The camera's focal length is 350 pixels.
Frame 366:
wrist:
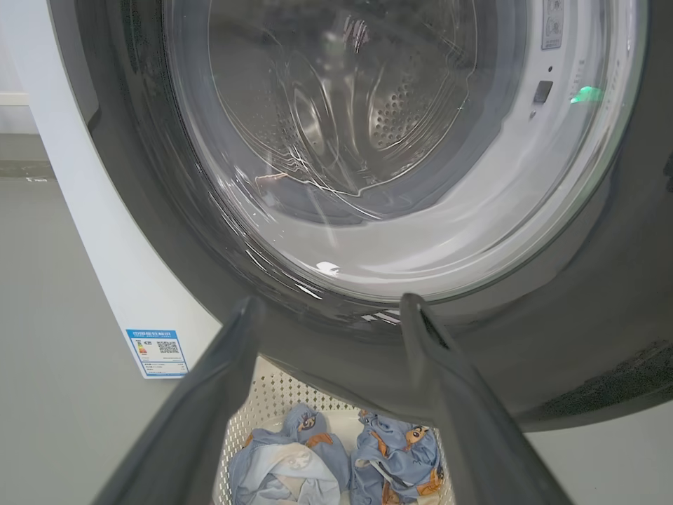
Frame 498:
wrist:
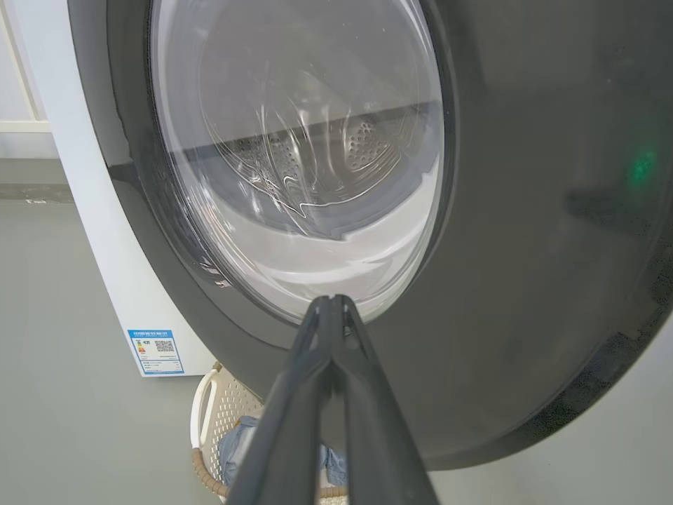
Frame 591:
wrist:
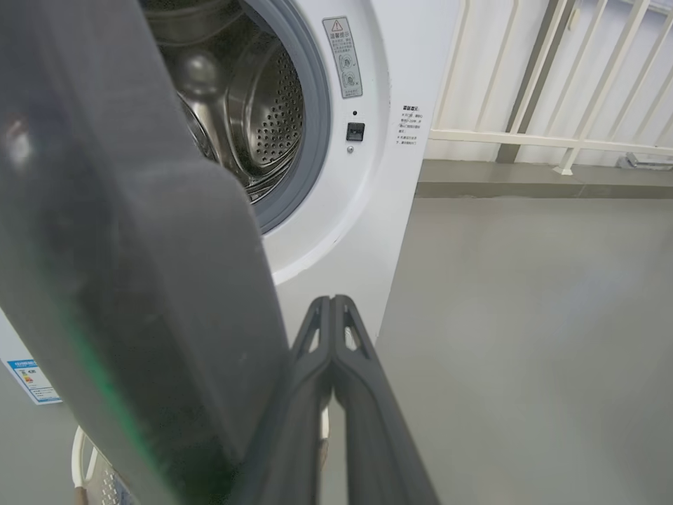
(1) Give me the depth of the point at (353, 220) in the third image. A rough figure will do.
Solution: 46 cm
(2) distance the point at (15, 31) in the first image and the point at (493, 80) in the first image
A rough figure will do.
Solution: 41 cm
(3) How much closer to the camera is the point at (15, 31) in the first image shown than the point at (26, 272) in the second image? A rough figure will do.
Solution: 56 cm
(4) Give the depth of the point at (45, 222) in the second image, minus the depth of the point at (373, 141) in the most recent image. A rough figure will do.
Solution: 62 cm
